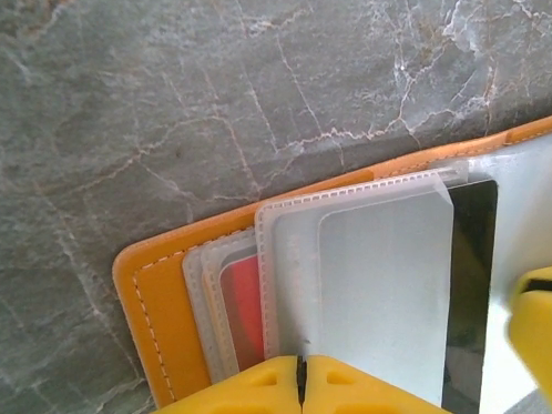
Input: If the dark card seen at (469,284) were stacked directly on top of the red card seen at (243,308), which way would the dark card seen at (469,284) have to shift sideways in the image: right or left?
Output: left
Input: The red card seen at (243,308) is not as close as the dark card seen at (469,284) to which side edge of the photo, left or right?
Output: right
